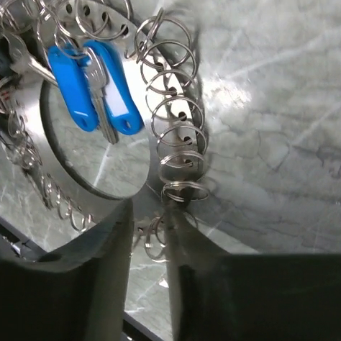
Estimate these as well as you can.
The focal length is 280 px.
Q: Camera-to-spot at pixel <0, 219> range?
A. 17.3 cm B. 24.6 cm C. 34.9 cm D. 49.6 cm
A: C
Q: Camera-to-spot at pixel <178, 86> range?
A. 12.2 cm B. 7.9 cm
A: A
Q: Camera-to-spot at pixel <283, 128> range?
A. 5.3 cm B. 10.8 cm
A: B
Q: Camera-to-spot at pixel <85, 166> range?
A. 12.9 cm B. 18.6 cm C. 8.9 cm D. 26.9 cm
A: B
